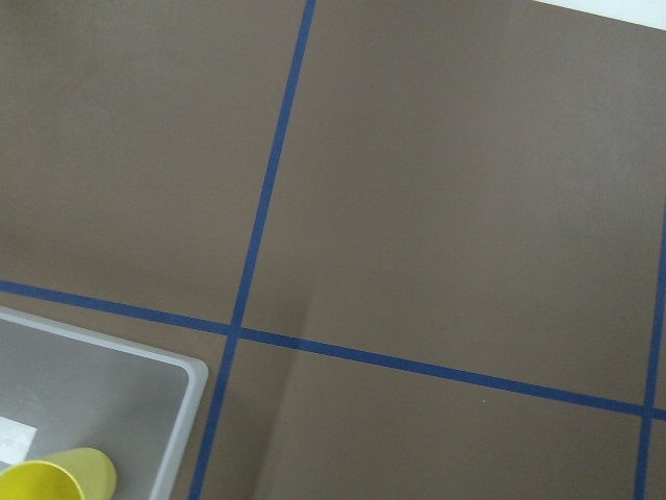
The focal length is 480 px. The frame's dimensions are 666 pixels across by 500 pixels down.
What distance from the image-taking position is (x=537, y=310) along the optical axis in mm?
465

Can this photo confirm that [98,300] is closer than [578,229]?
Yes

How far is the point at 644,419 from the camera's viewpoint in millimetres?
456

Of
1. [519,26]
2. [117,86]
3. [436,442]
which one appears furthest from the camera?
[519,26]

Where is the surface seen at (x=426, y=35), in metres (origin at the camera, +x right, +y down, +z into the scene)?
(0.095, -0.223, 0.498)

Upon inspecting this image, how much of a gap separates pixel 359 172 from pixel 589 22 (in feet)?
0.981

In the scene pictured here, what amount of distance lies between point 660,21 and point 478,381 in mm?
434

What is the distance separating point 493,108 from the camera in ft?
1.611

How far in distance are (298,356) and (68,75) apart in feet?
1.153

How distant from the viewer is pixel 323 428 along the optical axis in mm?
438

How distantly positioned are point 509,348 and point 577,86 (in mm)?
279

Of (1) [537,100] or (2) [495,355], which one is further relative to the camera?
(1) [537,100]

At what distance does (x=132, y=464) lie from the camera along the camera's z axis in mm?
424

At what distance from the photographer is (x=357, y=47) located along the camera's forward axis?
49.2 cm

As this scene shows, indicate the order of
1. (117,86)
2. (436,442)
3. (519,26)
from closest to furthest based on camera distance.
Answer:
(436,442)
(117,86)
(519,26)

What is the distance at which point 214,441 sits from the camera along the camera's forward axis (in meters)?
0.432

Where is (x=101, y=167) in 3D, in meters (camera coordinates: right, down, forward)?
(-0.220, -0.081, 0.459)

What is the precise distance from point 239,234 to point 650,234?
0.406 meters

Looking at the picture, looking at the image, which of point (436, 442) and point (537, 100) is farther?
point (537, 100)

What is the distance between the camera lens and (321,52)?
48.8 cm

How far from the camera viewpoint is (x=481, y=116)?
48.9cm

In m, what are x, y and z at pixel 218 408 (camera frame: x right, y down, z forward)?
(-0.104, 0.140, 0.436)

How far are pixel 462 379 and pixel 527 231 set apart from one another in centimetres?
15.7
